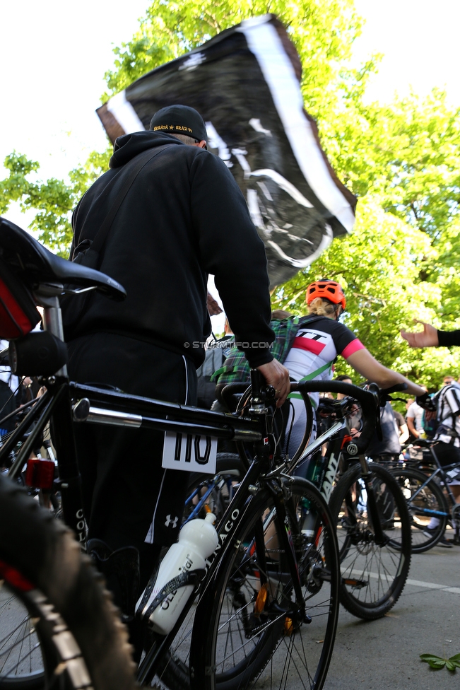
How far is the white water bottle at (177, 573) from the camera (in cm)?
175.3
